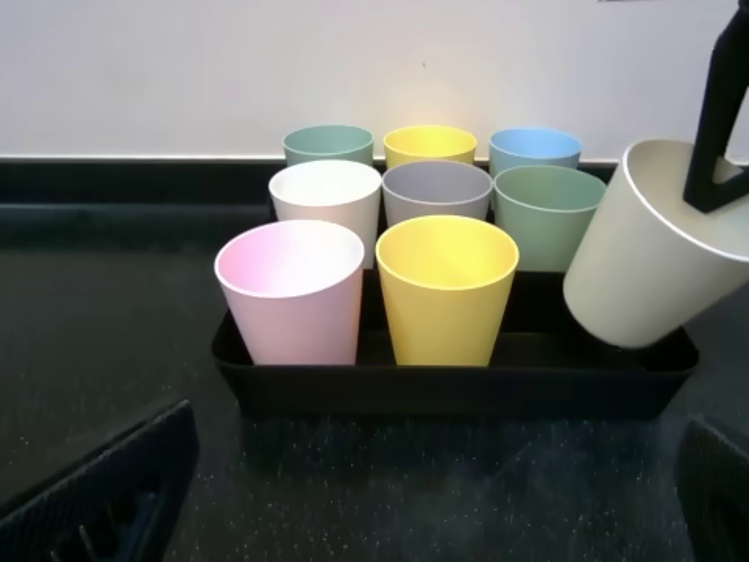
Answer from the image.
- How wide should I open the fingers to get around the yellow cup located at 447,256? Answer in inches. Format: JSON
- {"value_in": 2.5}
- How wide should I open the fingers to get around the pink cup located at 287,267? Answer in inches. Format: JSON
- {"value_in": 2.7}
